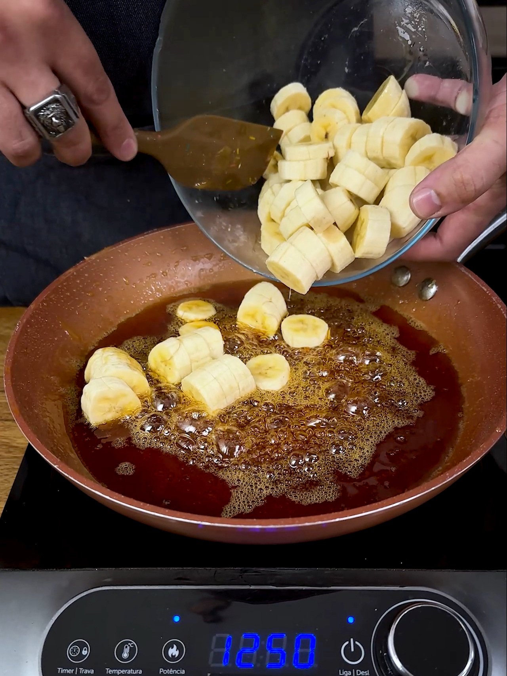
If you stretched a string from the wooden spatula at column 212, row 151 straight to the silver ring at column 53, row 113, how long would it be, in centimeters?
11.5 centimetres
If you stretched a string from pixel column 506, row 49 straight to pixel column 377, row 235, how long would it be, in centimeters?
31.0 centimetres
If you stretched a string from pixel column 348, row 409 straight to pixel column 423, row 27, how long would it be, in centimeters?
25.9 centimetres
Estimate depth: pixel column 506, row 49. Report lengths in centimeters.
80.6 centimetres
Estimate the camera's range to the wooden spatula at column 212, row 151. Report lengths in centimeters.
64.0 centimetres
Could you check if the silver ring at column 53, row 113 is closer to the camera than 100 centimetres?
Yes
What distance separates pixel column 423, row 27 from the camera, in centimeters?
61.4 centimetres
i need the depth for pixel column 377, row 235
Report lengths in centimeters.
60.1 centimetres
